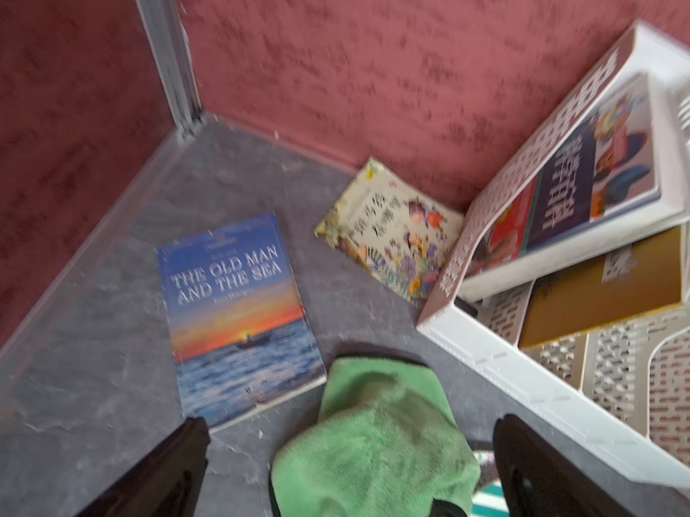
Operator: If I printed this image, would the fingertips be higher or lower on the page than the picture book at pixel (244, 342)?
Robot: In the image, the fingertips appear lower than the picture book at pixel (244, 342).
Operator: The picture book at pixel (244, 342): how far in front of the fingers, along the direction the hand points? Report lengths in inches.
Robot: About 7.8in.
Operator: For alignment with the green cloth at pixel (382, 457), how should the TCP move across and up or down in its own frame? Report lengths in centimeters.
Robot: To center the green cloth at pixel (382, 457) on the tool axis, the gripper moves 2.9cm right and 19.3cm down.
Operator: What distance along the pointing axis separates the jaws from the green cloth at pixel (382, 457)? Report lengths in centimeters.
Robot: Around 10.9cm forward.
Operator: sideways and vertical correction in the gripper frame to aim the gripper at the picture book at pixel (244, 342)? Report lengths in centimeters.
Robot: The alignment correction needed for the picture book at pixel (244, 342) in the gripper frame is 12.0cm left and 13.8cm down.
